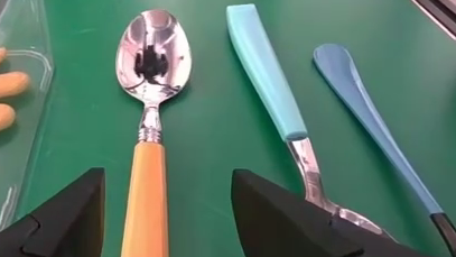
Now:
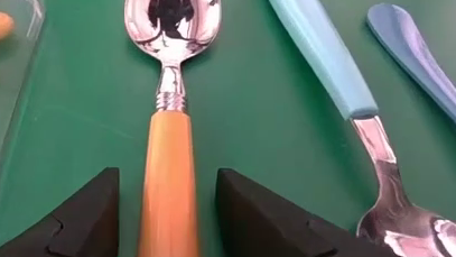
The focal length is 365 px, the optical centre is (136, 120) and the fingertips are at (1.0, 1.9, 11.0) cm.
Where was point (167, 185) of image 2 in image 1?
[143, 201]
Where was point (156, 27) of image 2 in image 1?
[140, 76]
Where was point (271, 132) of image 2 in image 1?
[229, 155]
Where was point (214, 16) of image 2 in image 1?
[184, 66]
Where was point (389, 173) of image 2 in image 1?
[314, 181]
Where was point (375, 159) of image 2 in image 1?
[305, 171]
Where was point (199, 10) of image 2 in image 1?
[172, 63]
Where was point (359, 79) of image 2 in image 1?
[295, 108]
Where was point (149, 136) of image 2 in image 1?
[133, 163]
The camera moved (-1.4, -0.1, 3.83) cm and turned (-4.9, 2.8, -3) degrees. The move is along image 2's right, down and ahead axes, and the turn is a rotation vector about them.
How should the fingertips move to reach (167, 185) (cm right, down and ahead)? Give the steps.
Match in image 1: (143, 201)
Lens distortion: small
With the camera's turn undone = (143, 201) rotated by (4.9, -2.8, 3) degrees = (122, 169)
Disparity in x = 122 − 167 = -45 px
Pixels from centre = 122 − 136 = -14 px
Depth = (focal length × move right − pixels from centre × move ahead) ÷ disparity = (365 × (-1.4) − (-14) × 3.83) ÷ (-45) = (-511 − (-53.62)) ÷ (-45) = -457.38 ÷ (-45) = 10.2 cm
Right of the camera = (x − centre x) × depth ÷ focal length = (167 − 136) × 10.2 ÷ 365 = 0.9 cm
Down from the camera = (y − centre y) × depth ÷ focal length = (185 − 120) × 10.2 ÷ 365 = 1.8 cm
From the fingertips = (right, down, depth) − fingertips = (0.9, 1.8, 10.2) − (1.0, 1.9, 11.0) = (-0.1, -0.1, -0.8) cm
Is that point where the fingertips would close? yes
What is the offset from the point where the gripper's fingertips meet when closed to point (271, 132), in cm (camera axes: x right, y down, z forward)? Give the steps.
Match in image 1: (229, 155)
Lens distortion: small
With the camera's turn undone = (229, 155) rotated by (4.9, -2.8, 3) degrees = (209, 128)
Disparity in x = 209 − 271 = -62 px
Pixels from centre = 209 − 136 = 73 px
Depth = (focal length × move right − pixels from centre × move ahead) ÷ disparity = (365 × (-1.4) − 73 × 3.83) ÷ (-62) = (-511 − 279.59) ÷ (-62) = -790.59 ÷ (-62) = 12.8 cm
Right of the camera = (x − centre x) × depth ÷ focal length = (271 − 136) × 12.8 ÷ 365 = 4.7 cm
Down from the camera = (y − centre y) × depth ÷ focal length = (132 − 120) × 12.8 ÷ 365 = 0.4 cm
From the fingertips = (right, down, depth) − fingertips = (4.7, 0.4, 12.8) − (1.0, 1.9, 11.0) = (3.7, -1.5, 1.8) cm
Is that point where the fingertips would close? no
